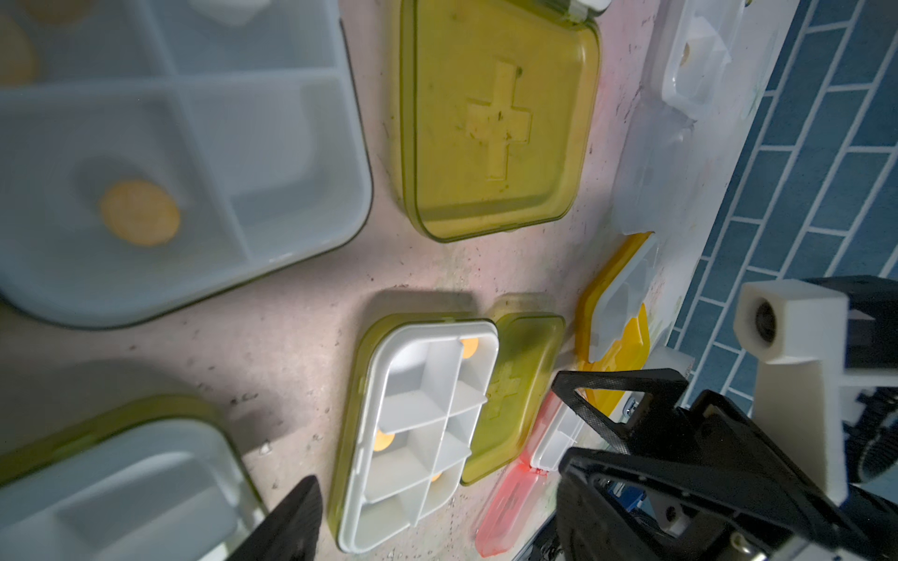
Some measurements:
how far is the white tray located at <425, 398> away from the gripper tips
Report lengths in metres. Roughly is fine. around 0.04 metres
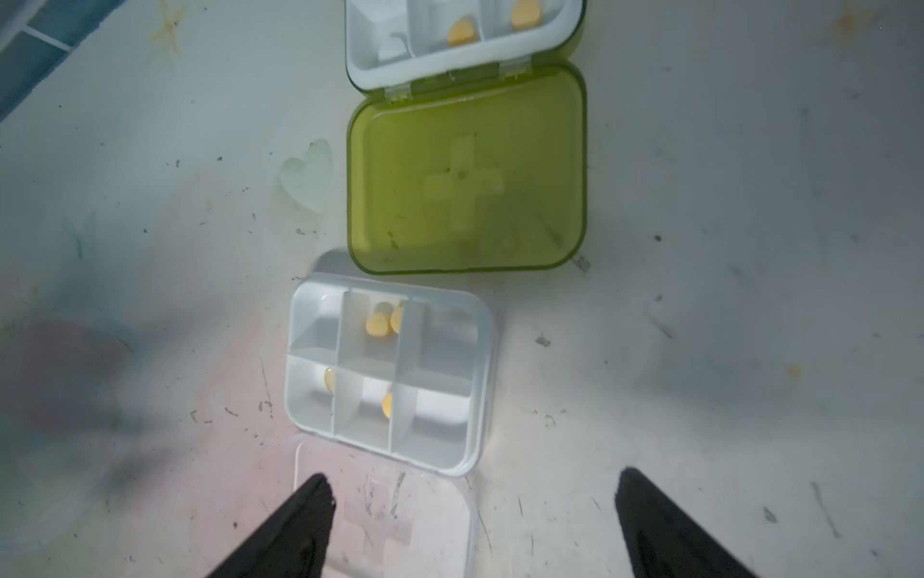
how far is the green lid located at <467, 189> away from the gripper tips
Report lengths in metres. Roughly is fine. around 0.10 metres
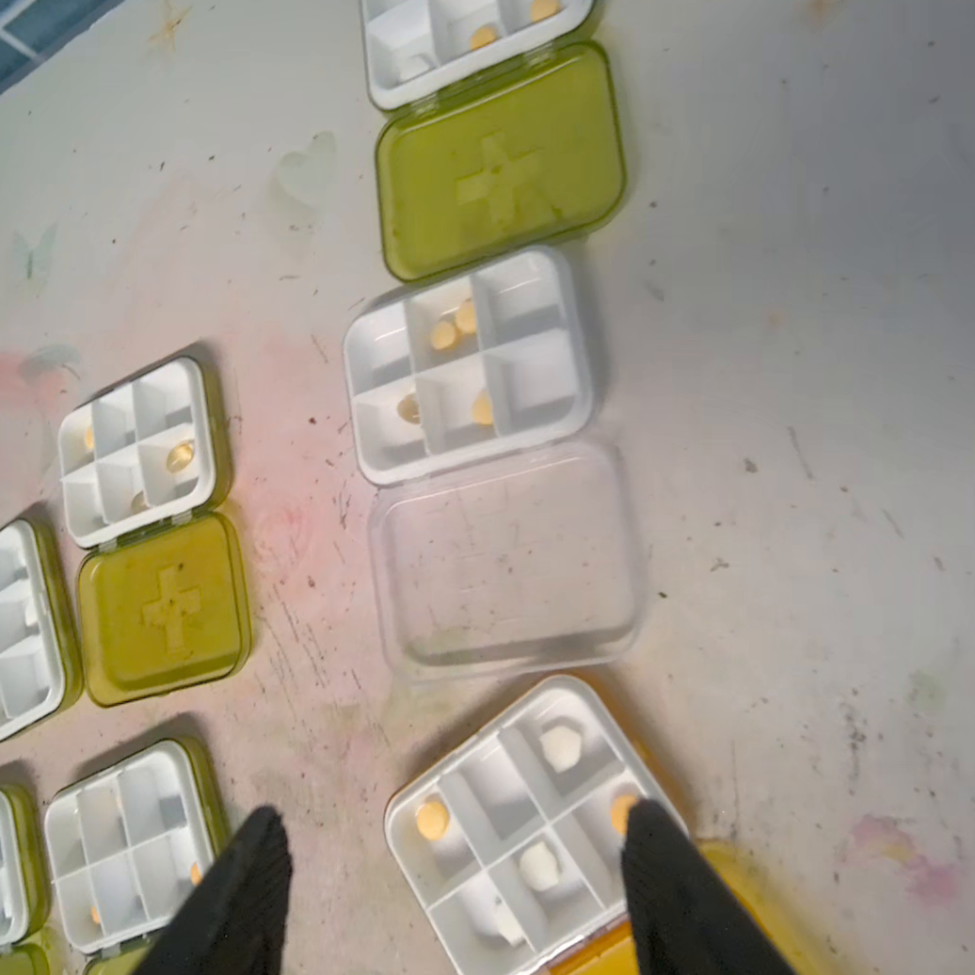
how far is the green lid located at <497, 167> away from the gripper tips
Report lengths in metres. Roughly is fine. around 0.23 metres
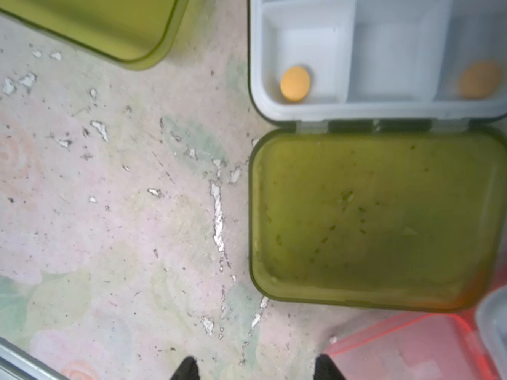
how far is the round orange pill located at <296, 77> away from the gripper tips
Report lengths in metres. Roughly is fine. around 0.11 metres
